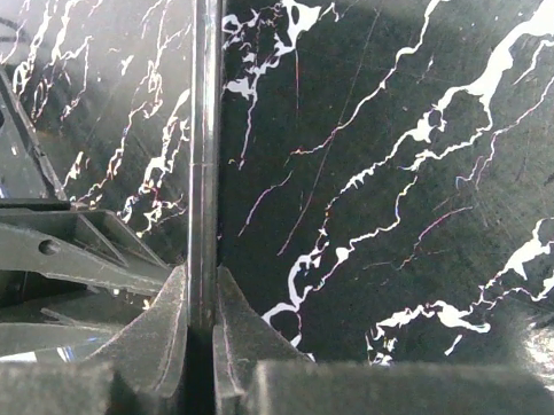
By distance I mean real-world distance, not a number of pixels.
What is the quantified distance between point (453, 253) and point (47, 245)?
0.18 m

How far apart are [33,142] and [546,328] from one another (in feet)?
1.40

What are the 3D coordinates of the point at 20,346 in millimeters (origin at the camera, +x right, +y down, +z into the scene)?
(-126, 68, 228)

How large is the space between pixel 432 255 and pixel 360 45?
0.10m

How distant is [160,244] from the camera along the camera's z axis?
33.6cm

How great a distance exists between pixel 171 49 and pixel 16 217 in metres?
0.16

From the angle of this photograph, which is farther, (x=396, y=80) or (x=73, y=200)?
(x=73, y=200)

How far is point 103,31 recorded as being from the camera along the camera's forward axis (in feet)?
1.21

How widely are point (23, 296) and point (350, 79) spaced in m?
0.20

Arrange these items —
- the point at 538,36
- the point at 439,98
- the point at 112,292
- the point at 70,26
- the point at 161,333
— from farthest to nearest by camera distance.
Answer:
the point at 70,26 > the point at 112,292 > the point at 439,98 > the point at 538,36 > the point at 161,333

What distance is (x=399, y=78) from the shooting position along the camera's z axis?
0.23 m

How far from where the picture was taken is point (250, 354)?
0.08 metres

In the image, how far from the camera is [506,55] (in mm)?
208

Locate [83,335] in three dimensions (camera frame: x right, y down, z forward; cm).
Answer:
(-9.8, 6.5, 24.0)

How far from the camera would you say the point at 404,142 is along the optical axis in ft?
0.77

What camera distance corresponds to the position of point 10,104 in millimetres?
470

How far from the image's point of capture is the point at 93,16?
0.38 meters

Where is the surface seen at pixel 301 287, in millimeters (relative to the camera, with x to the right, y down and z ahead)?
(12, 42, 269)

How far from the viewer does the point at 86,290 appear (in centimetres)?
28.3

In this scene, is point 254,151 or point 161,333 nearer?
point 161,333

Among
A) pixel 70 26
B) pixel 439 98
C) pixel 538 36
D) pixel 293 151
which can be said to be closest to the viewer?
pixel 538 36

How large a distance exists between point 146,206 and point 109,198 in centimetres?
4.6

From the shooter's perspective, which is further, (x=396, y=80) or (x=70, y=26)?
(x=70, y=26)
